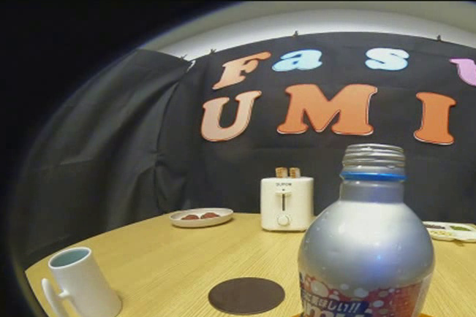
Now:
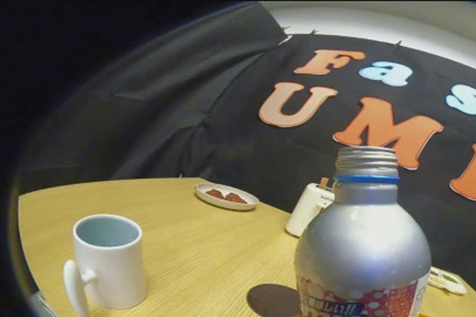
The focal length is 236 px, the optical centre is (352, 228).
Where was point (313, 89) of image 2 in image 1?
[238, 97]
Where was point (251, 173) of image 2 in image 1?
[223, 190]
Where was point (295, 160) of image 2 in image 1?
[256, 163]
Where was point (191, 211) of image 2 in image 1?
[169, 237]
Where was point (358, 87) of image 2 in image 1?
[278, 81]
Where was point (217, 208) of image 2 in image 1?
[194, 229]
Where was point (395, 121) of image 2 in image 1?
[327, 97]
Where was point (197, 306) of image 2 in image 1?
[161, 311]
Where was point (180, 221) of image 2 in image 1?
[155, 249]
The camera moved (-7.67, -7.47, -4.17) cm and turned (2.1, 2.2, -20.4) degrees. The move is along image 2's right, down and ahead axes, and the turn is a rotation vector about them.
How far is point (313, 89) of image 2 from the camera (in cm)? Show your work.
Match in image 1: (238, 97)
Lens distortion: too large to triangulate
Estimated depth ≈ 88.2 cm
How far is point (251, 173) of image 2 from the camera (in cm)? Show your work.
Match in image 1: (223, 190)
Lens distortion: too large to triangulate
Estimated depth ≈ 95.9 cm
